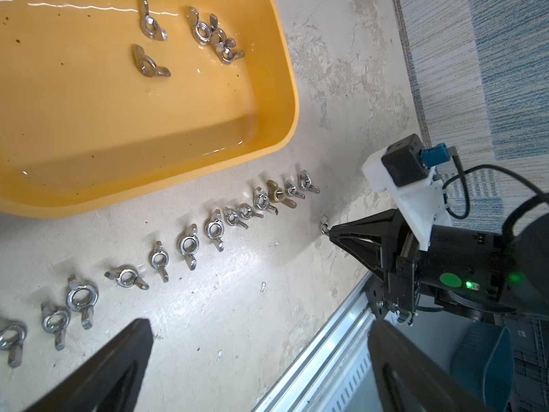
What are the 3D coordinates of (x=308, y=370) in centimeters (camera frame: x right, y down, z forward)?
(4.6, 21.0, 32.2)

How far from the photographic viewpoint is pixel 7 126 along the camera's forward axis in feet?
0.492

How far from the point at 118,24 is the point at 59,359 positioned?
259 mm

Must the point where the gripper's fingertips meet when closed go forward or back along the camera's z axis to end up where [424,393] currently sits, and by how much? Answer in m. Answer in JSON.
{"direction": "back", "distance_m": 0.024}

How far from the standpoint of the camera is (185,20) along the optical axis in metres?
0.222

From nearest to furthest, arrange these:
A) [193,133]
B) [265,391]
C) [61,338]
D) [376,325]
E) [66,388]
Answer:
[66,388]
[376,325]
[61,338]
[193,133]
[265,391]

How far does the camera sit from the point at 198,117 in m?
0.230

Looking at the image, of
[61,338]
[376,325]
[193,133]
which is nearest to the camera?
[376,325]

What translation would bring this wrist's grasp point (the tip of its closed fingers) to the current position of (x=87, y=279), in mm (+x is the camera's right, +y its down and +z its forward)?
(-145, 7, 82)

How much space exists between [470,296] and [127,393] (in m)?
0.272

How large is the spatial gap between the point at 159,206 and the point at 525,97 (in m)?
0.672

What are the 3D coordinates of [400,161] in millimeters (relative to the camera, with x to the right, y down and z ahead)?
(109, -37, 205)

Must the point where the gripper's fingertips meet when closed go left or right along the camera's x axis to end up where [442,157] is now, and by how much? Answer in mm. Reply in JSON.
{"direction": "right", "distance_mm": 142}

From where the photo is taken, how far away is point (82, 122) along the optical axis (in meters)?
0.175

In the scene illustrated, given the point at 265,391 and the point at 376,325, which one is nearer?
the point at 376,325

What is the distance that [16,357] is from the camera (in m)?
0.152

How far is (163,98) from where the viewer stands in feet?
0.691

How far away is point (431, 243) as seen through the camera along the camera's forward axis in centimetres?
23.2

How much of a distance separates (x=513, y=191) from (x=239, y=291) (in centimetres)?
64.6

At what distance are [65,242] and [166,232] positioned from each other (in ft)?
0.242

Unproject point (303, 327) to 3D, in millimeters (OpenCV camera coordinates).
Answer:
(38, 154, 319)

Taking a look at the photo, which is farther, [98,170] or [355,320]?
[355,320]

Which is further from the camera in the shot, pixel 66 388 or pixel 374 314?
pixel 374 314

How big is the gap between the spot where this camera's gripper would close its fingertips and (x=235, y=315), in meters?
0.178

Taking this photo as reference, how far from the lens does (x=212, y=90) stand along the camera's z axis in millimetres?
240

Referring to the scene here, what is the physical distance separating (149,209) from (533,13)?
2.203 feet

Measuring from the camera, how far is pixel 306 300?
0.324 meters
